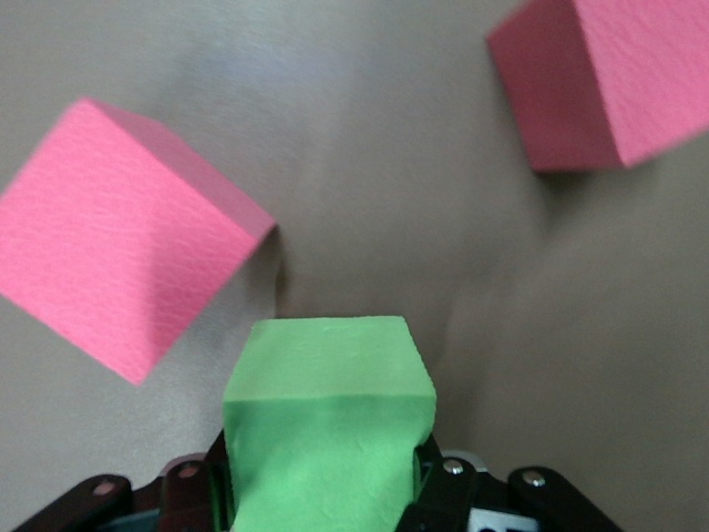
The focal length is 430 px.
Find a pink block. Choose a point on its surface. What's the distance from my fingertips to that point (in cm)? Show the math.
Where the fingertips would meet: pixel (328, 423), depth: about 16.4 cm
Pink block: pixel (124, 232), depth: about 10.6 cm
Forward = object depth - fingertip depth = 10.6 - 16.4 = -5.8 cm
Right of the fingertips: about -4.7 cm
Down from the fingertips: about -6.9 cm
Total distance = sqrt(forward^2 + right^2 + down^2) = sqrt((-5.8)^2 + (-4.7)^2 + (-6.9)^2) = 10.2 cm
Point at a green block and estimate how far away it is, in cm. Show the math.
Pixel: (330, 396)
Edge pixels: (225, 424), (432, 424)
Size in the image = 432 - 225 = 207 px
Real size: about 5.5 cm
Depth = focal length * real size / size in the image = 430 * 5.5 / 207 = 11.4 cm
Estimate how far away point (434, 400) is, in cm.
11.5
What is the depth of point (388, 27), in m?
0.17
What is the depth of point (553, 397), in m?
0.21
